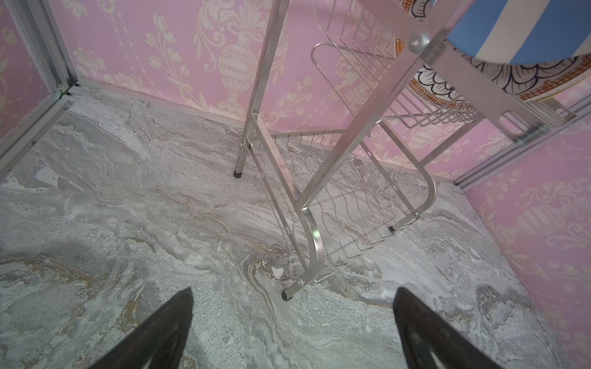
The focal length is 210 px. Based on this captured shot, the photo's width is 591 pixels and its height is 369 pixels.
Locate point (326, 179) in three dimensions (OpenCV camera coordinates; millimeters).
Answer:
(33, -2, 204)

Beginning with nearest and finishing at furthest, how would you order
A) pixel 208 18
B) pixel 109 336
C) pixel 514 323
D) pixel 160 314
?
pixel 160 314, pixel 109 336, pixel 208 18, pixel 514 323

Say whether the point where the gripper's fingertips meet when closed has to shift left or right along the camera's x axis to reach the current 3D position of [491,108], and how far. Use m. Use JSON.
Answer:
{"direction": "right", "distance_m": 0.103}

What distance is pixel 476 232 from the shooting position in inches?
25.45

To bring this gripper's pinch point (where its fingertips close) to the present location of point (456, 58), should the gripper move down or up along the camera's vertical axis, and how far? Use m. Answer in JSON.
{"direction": "up", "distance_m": 0.113}

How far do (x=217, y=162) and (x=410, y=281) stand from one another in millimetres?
465

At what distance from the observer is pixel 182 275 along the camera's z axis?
0.29 meters

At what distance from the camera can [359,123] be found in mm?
157

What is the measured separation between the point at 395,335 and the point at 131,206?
0.48m

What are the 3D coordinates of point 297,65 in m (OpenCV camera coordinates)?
(0.008, -0.233, 0.447)

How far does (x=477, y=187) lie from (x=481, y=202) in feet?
0.18

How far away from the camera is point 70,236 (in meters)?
0.27

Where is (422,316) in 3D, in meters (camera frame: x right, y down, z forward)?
(0.048, 0.047, 0.076)

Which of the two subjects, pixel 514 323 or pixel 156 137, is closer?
pixel 156 137

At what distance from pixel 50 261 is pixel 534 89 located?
0.54 metres

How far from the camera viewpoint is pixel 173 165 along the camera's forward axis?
379mm

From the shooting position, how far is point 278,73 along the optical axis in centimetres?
45.7

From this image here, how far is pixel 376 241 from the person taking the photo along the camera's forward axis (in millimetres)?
466

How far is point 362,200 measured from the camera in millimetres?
526

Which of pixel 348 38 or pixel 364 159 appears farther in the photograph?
pixel 364 159

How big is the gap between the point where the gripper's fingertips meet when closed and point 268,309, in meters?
0.25

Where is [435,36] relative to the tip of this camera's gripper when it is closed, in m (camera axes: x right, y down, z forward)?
(0.076, -0.122, 0.016)

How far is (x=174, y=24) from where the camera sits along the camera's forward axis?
37.9 cm

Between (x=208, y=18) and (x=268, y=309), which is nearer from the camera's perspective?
(x=268, y=309)

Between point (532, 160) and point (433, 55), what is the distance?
0.86 meters

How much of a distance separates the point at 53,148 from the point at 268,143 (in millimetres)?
337

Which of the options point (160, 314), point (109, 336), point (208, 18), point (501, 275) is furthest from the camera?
point (501, 275)
